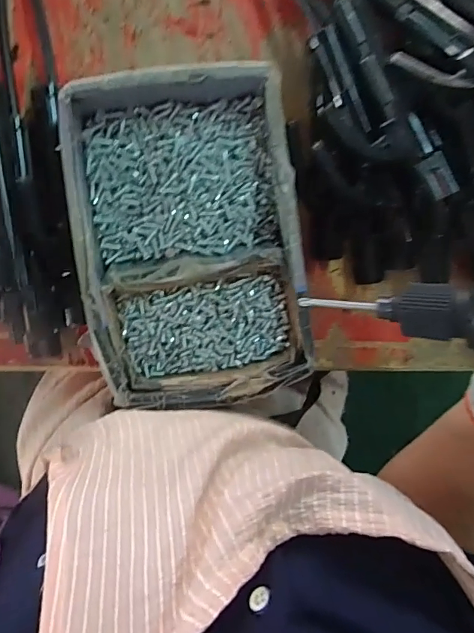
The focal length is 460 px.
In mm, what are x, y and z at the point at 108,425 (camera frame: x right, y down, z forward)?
(-97, 82, 345)

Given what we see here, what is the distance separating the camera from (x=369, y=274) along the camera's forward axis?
429 mm

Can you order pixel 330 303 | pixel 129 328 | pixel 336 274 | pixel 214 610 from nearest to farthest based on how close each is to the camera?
1. pixel 214 610
2. pixel 330 303
3. pixel 129 328
4. pixel 336 274

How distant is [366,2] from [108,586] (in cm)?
44.0

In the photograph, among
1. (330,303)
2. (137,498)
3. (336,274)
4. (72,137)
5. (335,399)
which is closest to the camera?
(137,498)

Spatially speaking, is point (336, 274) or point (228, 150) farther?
point (336, 274)

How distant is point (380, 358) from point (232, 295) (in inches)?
6.51

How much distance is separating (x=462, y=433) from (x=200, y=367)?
0.21m

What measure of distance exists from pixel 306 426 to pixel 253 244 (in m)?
0.21

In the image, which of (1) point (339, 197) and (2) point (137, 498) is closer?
(2) point (137, 498)

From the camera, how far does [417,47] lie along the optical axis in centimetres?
35.5

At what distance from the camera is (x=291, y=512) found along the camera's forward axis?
24.1cm

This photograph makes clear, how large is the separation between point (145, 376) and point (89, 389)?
0.09 m

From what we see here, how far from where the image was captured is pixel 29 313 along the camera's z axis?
1.151ft

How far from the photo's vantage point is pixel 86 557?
0.22m

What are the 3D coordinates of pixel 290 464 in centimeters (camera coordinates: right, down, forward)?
(3.4, 9.4, 28.9)

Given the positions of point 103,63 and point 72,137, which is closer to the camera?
point 72,137

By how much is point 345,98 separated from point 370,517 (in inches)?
12.57

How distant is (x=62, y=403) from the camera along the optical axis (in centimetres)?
45.2

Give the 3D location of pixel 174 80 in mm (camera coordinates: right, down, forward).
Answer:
(-48, -181, 351)

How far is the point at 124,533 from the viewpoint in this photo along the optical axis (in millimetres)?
235

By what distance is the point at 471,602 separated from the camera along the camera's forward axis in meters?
0.23

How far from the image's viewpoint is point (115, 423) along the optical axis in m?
0.35
